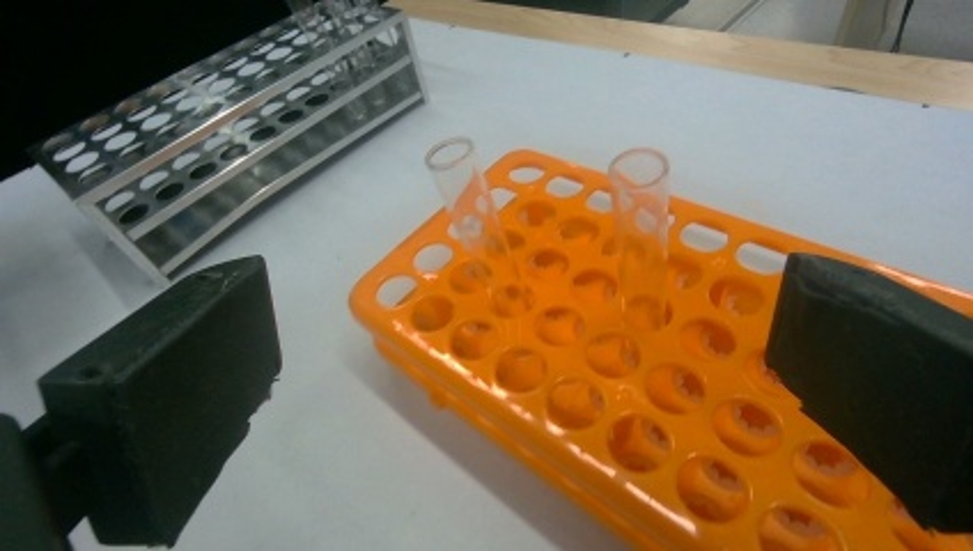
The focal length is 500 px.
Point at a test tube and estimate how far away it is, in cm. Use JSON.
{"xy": [639, 166], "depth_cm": 13.3}
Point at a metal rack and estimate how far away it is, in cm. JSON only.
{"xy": [170, 164], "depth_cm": 30.5}
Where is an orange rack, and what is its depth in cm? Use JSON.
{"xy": [652, 418], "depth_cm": 15.2}
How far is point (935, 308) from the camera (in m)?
0.065
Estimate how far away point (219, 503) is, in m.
0.209
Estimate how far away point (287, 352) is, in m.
0.259
